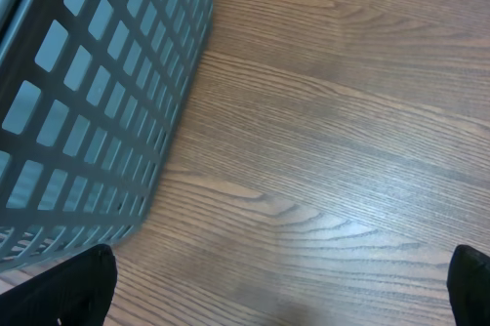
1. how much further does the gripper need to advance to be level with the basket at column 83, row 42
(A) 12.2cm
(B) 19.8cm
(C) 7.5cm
A
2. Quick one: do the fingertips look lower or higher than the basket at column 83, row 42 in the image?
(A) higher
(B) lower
B
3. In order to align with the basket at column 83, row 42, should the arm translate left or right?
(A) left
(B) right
A
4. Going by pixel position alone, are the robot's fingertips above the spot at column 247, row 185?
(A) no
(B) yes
A
